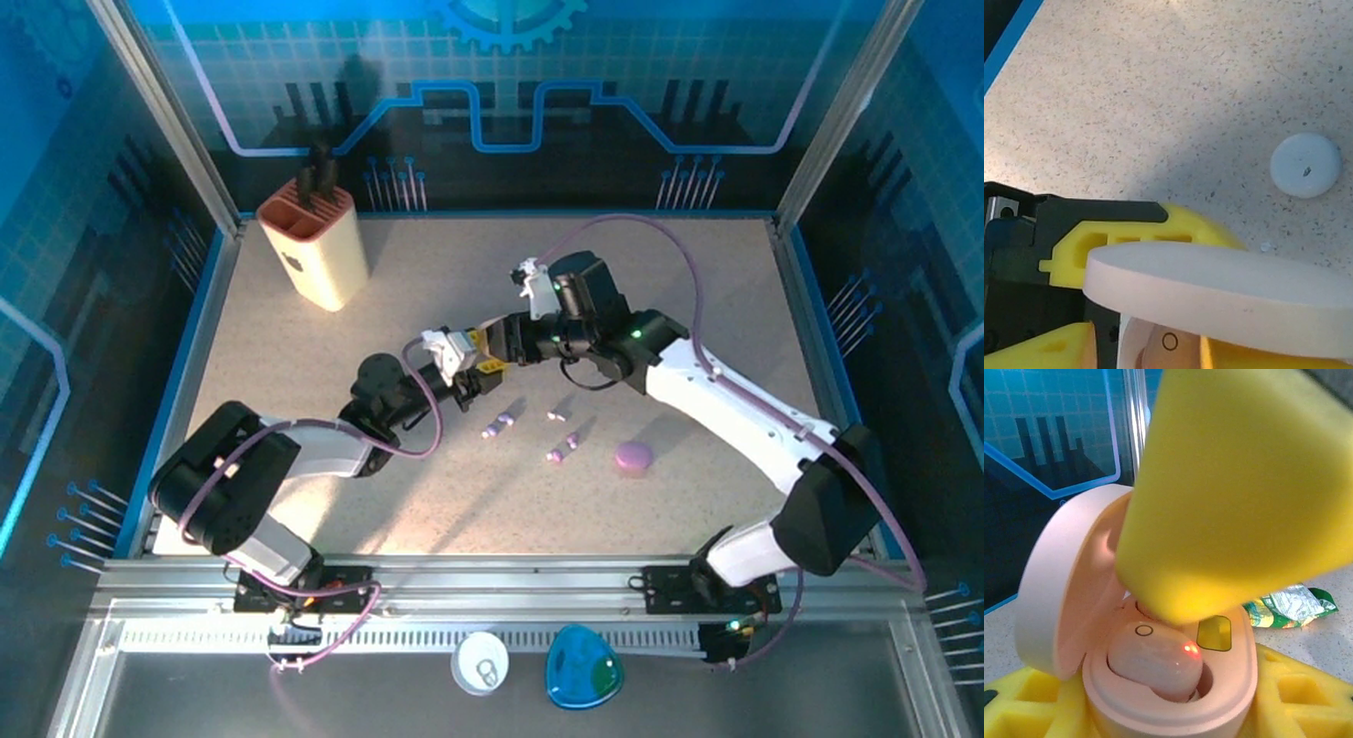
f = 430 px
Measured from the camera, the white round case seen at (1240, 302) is 6.7 cm away.
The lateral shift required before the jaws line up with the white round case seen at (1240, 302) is 1.4 cm right.
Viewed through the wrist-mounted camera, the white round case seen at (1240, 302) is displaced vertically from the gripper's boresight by 2.6 cm up.
